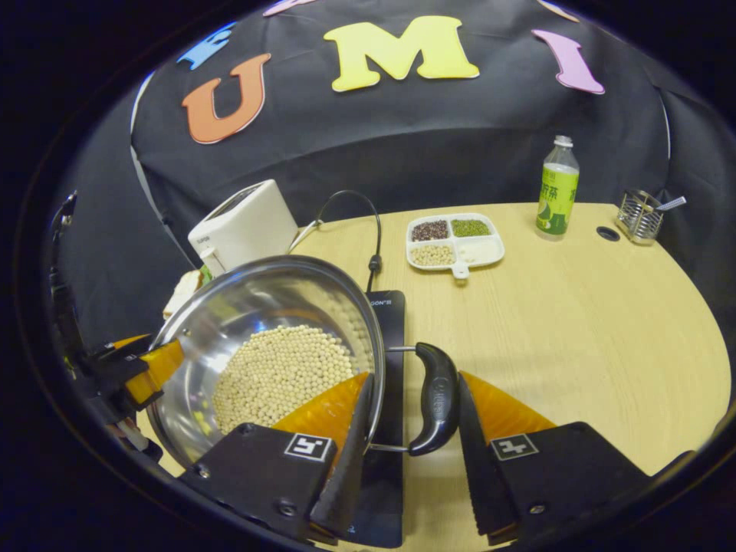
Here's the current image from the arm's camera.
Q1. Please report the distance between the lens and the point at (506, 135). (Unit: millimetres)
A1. The depth is 443mm.

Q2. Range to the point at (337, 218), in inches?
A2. Estimated at 24.6in.

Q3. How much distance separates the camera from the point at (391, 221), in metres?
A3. I'd estimate 0.519m.

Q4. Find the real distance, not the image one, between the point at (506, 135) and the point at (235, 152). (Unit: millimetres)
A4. 716mm

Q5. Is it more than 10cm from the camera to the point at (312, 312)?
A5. yes

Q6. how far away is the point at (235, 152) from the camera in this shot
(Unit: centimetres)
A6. 52.8cm, roughly.

